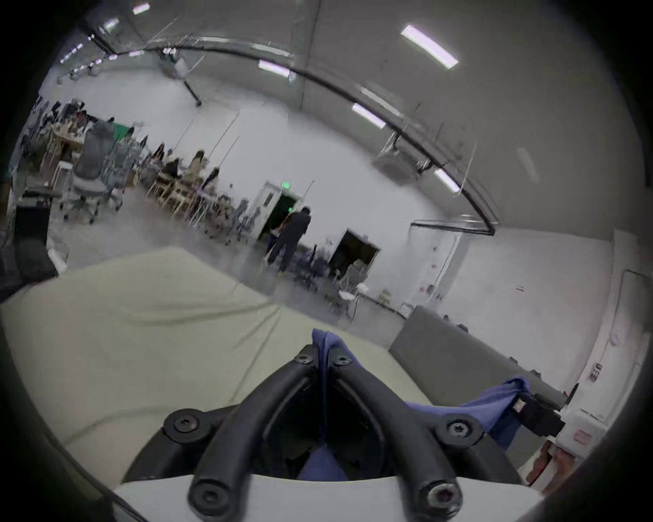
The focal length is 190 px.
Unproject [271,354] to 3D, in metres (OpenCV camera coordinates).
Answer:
(-0.243, 0.412, 0.775)

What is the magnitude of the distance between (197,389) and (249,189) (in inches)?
276.66

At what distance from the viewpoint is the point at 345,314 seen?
414.7 cm

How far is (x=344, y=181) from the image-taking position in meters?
6.840

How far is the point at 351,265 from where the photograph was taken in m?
4.225

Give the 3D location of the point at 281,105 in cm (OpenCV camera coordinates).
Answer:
(-175.4, -609.2, 577.5)

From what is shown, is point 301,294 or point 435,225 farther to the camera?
point 435,225

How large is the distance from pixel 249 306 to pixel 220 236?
4.040 metres

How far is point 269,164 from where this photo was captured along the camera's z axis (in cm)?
624.1

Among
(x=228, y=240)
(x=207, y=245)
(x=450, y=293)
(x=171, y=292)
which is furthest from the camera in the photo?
(x=450, y=293)

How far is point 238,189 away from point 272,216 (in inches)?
64.86

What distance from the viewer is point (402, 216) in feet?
24.565

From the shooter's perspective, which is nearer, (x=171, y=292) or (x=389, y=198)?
(x=171, y=292)

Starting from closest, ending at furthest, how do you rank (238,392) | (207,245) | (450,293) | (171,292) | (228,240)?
1. (238,392)
2. (171,292)
3. (207,245)
4. (228,240)
5. (450,293)

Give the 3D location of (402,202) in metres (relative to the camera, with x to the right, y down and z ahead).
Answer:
(3.108, -2.477, 7.362)

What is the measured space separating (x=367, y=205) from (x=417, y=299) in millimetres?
4436

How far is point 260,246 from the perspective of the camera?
610.6 cm

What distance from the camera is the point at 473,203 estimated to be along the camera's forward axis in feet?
11.711

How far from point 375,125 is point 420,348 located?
20.927 ft

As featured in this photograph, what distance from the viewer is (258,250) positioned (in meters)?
5.465

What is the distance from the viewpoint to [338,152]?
6.577 m

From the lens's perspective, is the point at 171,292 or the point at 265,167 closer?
the point at 171,292

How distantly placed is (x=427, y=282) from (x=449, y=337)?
725.8 centimetres
